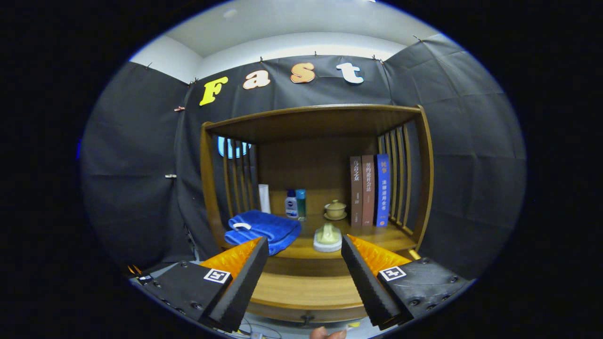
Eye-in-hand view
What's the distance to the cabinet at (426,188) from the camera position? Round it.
26 centimetres
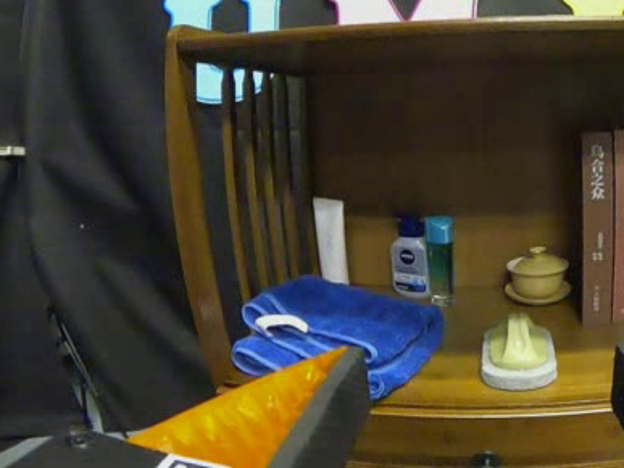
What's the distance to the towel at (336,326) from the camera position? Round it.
54 centimetres
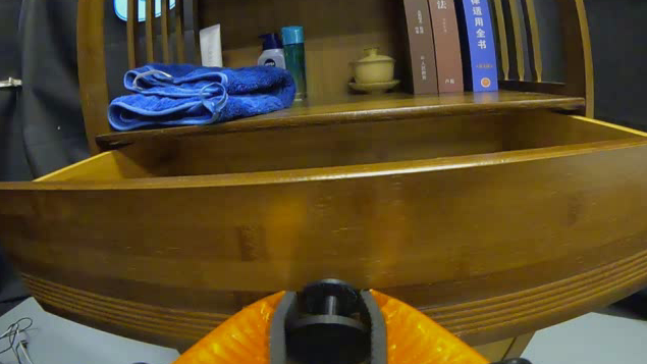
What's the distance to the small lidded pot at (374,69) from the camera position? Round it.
50 centimetres
